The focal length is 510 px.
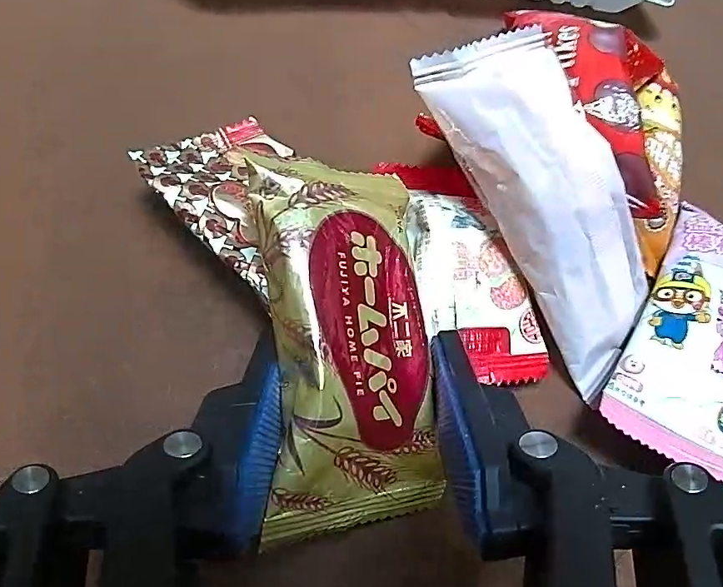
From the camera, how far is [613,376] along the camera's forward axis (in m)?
0.15

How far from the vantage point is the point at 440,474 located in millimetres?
122

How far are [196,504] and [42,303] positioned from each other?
10.6 cm

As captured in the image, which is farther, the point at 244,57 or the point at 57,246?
the point at 244,57

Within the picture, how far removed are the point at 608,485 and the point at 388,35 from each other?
8.10 inches

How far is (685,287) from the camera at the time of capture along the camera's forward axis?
16.4cm

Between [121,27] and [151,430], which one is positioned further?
[121,27]

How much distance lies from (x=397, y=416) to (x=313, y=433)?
19 millimetres

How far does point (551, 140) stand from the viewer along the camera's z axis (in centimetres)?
14.9

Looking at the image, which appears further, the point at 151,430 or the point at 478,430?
the point at 151,430

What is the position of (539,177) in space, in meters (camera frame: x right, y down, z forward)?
(0.055, -0.034, 0.149)

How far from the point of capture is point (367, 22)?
0.707ft

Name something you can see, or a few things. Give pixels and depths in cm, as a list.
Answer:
- red oval label (348,350): 11.2 cm

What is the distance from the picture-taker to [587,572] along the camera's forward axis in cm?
5.6

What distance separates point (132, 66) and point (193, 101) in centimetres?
3.8

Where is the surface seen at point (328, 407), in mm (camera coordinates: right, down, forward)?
(-7, 24, 108)

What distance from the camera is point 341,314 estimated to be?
113 mm

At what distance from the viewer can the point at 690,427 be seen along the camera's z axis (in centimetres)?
14.2
